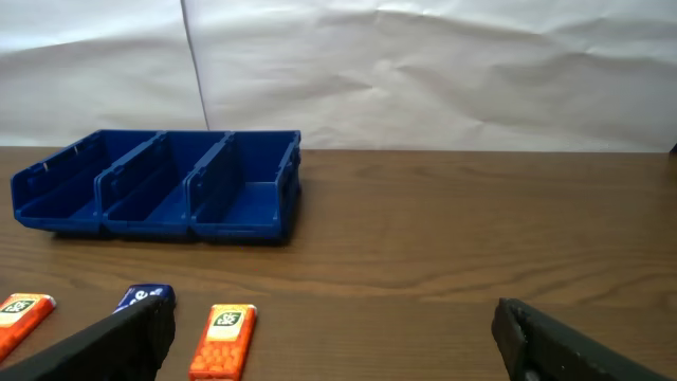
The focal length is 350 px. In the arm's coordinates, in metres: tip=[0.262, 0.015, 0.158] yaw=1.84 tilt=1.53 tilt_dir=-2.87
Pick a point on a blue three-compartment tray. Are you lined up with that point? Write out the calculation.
Blue three-compartment tray: pixel (159, 184)
Where the gripper would land if it went straight down: below the picture
Gap right in the picture ≈ -0.248 m
Gap up in the picture ≈ 0.328 m
Picture right, in the arm's axes = (cos(yaw), sin(yaw)) = (cos(1.84), sin(1.84)) = (-0.266, 0.964)
Picture up, in the arm's axes = (-sin(yaw), cos(yaw)) = (-0.964, -0.266)
Move = gap right * picture right + gap up * picture up = -0.248 * (-0.266, 0.964) + 0.328 * (-0.964, -0.266) = (-0.250, -0.326) m
New position = tip + move = (0.262, 0.015) + (-0.250, -0.326) = (0.012, -0.311) m
Length of the move = sqrt((-0.250)^2 + (-0.326)^2) = 0.411 m
Lined up (within 0.02 m)? 0.411 >= 0.02, so no
